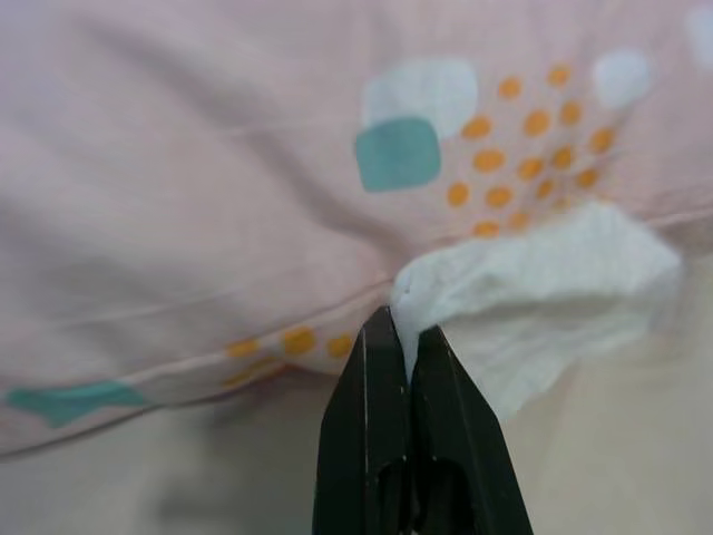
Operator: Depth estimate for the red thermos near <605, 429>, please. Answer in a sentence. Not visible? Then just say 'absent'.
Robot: absent
